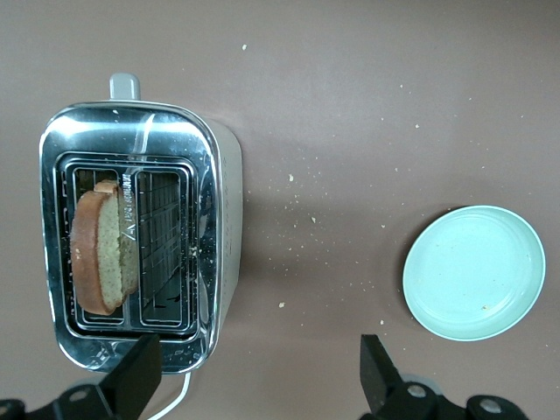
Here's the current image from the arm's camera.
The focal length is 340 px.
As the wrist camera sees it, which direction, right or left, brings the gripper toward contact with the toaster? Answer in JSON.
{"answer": "left"}

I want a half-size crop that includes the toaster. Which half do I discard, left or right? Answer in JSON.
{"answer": "right"}

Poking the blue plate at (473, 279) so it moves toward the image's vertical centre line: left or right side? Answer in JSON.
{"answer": "right"}

